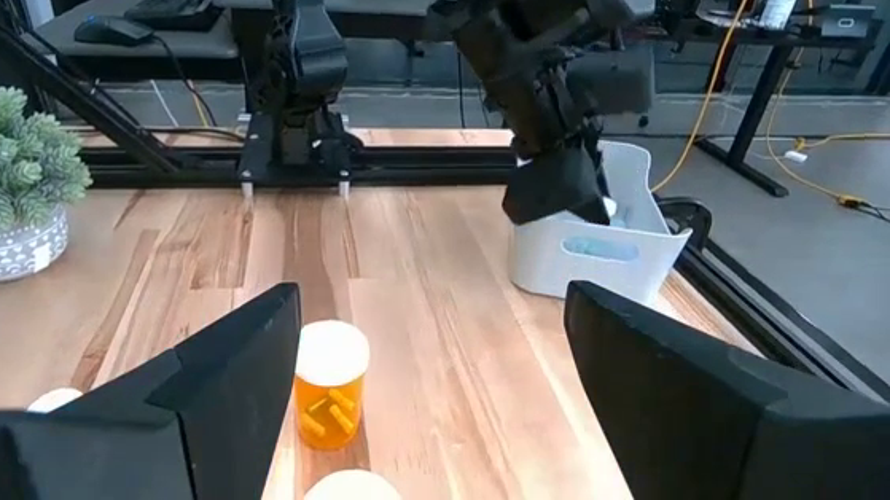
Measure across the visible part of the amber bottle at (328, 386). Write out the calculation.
Actual span ≈ 7.5 cm
Edge pixels: (319, 447), (339, 321)
Span in the image = sqrt((339 - 319)^2 + (447 - 321)^2) = 128 px
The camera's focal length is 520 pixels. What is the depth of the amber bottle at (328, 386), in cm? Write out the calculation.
Depth = focal length * actual span / span in the image = 520 * 7.5 / 128 = 30.5 cm
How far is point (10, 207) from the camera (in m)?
0.371
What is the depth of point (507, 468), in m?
0.308
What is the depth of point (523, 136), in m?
0.404
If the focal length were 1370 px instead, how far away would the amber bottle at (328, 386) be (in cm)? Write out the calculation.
Depth = focal length * actual span / span in the image = 1370 * 7.5 / 128 = 80.3 cm
